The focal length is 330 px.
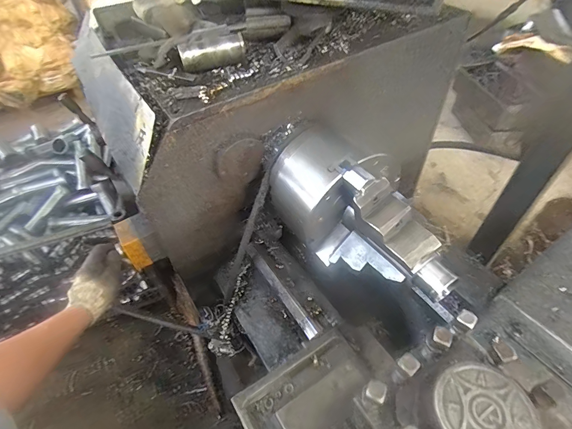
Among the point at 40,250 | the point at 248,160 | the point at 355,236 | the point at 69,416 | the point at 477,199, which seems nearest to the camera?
the point at 355,236

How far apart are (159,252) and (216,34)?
41.1 cm

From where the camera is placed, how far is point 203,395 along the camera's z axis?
1275 mm

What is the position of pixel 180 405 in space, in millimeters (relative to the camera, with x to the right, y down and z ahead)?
(-402, 722, 1262)

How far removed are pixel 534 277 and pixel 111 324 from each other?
1511 mm

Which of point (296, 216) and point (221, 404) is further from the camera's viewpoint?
point (221, 404)

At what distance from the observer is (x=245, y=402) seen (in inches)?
19.29

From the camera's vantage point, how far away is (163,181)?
21.25 inches

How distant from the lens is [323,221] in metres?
0.53

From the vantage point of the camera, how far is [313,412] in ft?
1.59

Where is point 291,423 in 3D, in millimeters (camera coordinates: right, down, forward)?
(8, 297, 476)

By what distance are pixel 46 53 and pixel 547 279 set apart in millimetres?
2857

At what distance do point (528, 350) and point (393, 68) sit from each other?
0.55 m

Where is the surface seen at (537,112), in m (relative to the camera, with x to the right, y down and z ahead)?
(1.441, -0.585, 1.929)

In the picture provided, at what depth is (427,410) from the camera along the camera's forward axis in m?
0.32

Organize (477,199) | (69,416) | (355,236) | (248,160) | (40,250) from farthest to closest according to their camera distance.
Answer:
(477,199), (69,416), (40,250), (248,160), (355,236)

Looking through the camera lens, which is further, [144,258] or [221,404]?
[221,404]

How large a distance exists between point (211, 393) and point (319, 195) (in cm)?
110.8

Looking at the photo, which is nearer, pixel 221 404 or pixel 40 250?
pixel 40 250

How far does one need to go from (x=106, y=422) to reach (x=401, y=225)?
4.423 ft

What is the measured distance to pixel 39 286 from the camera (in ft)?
3.75

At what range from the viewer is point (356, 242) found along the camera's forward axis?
1.707 feet

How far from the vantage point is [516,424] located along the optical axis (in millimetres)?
278
